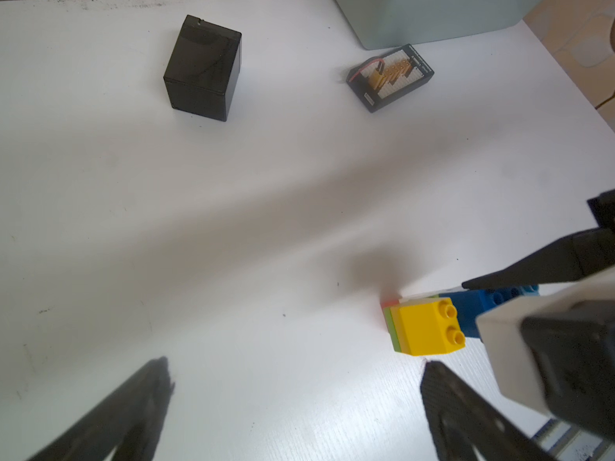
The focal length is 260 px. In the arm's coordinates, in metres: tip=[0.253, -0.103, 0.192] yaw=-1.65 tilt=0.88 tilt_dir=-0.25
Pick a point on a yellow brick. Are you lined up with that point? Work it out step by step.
Yellow brick: pixel (428, 331)
Going straight down, the gripper lands at: (259, 353)
Offset right in the image ≈ 0.121 m
Offset up in the image ≈ 0.017 m
Image right, in the arm's axes = (cos(yaw), sin(yaw)) = (cos(-1.65), sin(-1.65)) = (-0.079, -0.997)
Image up, in the arm's axes = (-sin(yaw), cos(yaw)) = (0.997, -0.079)
Move = offset right * image right + offset up * image up = 0.121 * (-0.079, -0.997) + 0.017 * (0.997, -0.079) = (0.007, -0.122) m
Goal = tip + move = (0.253, -0.103) + (0.007, -0.122) = (0.260, -0.225) m
Length of the move = sqrt(0.007^2 + (-0.122)^2) = 0.122 m
Lined up (within 0.02 m)? 0.122 >= 0.02, so no
